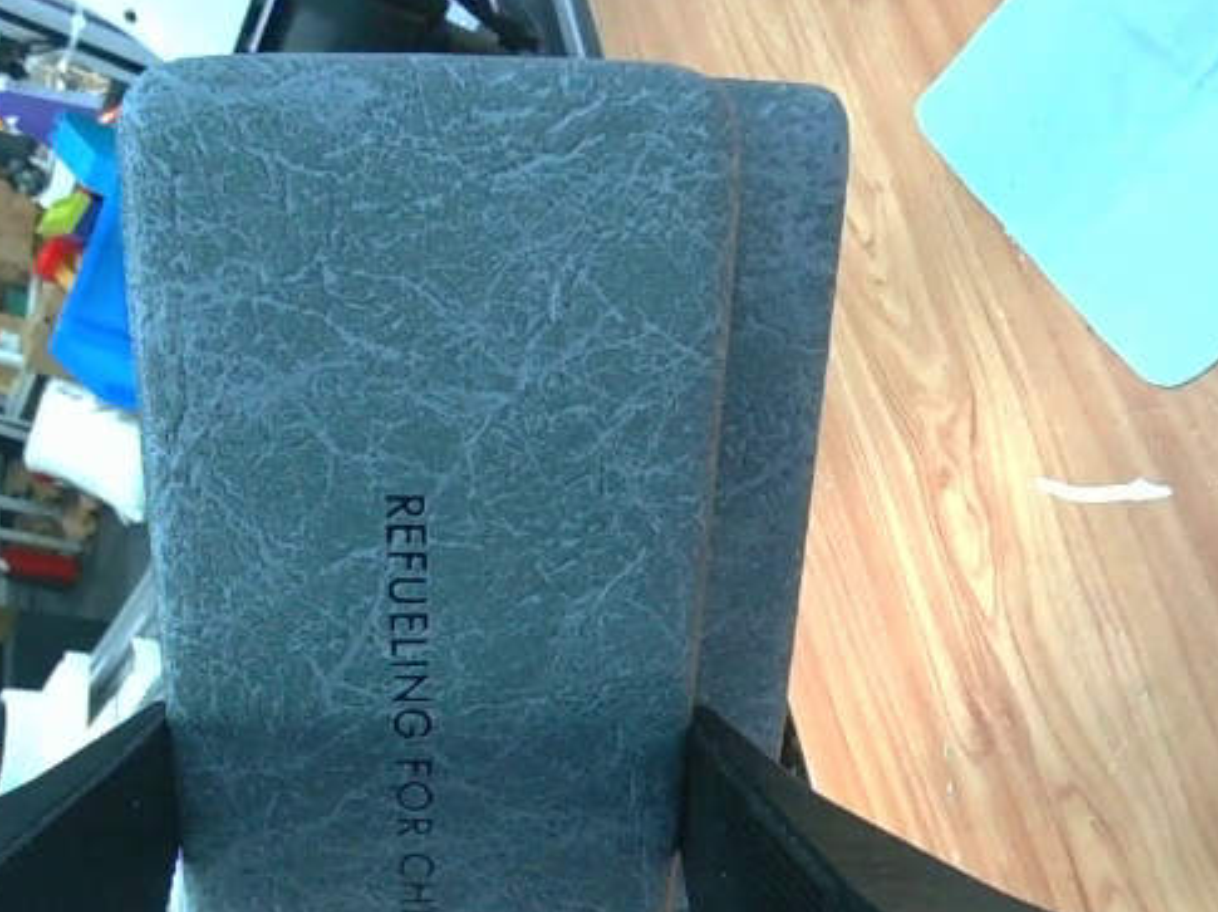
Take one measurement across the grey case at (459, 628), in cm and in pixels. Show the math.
Actual span ≈ 6.3 cm
Edge pixels: (164, 628), (699, 628)
Apparent span = 699 - 164 = 535 px
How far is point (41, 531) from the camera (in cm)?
575.4
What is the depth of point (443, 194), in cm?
11.0
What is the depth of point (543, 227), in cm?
11.2
